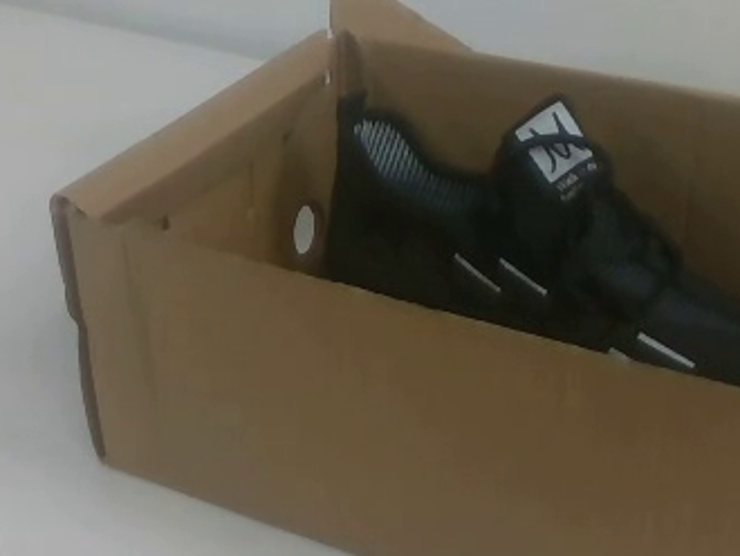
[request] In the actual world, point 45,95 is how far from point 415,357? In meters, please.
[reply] Around 0.570 meters
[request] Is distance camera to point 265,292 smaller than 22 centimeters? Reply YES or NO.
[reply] NO
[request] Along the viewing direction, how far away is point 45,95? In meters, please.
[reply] Around 0.950 meters
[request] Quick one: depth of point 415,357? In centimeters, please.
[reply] Around 45.7 centimeters
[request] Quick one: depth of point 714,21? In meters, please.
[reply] Around 0.823 meters
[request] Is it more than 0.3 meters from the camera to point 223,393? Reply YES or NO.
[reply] YES
